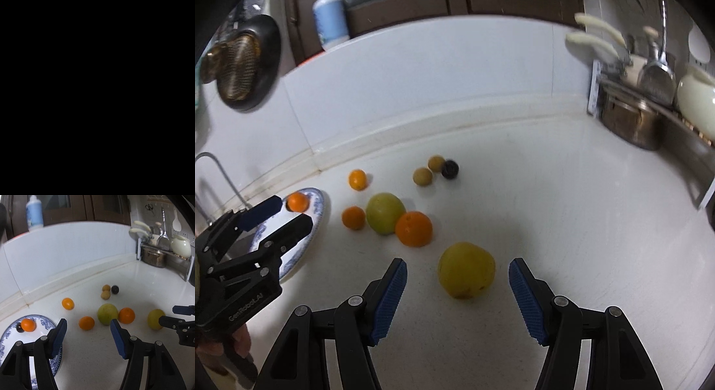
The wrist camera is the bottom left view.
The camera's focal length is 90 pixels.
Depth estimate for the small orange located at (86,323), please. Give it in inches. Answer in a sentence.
The estimated depth of the small orange located at (86,323) from the camera is 7.3 inches.
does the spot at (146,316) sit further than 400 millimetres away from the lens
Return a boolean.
false
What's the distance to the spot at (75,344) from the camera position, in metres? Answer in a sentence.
The spot at (75,344) has a depth from the camera of 0.168 metres.
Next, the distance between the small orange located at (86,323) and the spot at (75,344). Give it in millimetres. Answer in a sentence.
The direct distance between the small orange located at (86,323) and the spot at (75,344) works out to 52 millimetres.
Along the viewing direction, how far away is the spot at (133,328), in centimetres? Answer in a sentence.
Relative to the camera, the spot at (133,328) sits at a depth of 19.4 centimetres.
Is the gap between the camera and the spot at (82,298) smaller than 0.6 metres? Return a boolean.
true
